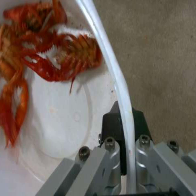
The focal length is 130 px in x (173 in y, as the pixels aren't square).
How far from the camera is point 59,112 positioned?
21.0 centimetres

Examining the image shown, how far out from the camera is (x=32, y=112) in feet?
0.73

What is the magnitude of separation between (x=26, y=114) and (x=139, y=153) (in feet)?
0.64

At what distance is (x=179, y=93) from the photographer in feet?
2.00

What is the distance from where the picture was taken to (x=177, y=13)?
56.3 centimetres

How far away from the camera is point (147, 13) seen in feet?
1.99

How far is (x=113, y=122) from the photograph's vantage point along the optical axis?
0.11 meters

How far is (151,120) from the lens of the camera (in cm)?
67.8

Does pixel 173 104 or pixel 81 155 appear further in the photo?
pixel 173 104

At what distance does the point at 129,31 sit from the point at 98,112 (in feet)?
1.83

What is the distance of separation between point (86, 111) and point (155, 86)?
55.1cm

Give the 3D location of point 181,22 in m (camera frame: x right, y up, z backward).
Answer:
(0.377, 0.258, -0.563)

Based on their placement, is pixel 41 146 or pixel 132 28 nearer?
pixel 41 146

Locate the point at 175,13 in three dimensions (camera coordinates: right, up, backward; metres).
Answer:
(0.350, 0.288, -0.566)

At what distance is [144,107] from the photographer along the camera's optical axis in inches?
26.83

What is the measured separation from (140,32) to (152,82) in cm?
19.2
